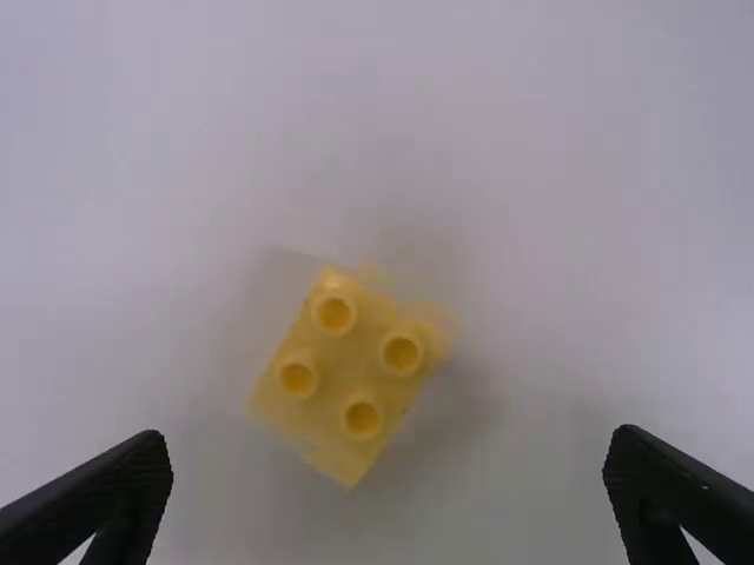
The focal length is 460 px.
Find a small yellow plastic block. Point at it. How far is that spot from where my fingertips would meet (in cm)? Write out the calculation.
Where the fingertips would meet: at (389, 453), depth ≈ 9.5 cm
Small yellow plastic block: at (351, 364), depth ≈ 9.8 cm
Ahead = object depth - fingertip depth = 9.8 - 9.5 = 0.3 cm
Right of the fingertips ≈ -0.8 cm
Down from the fingertips ≈ -1.8 cm
Straight-line distance = √(ahead² + right² + down²) = √(0.3² + (-0.8)² + (-1.8)²) = 2.0 cm
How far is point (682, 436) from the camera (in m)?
0.120
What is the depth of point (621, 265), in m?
0.118
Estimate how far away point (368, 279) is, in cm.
12.1
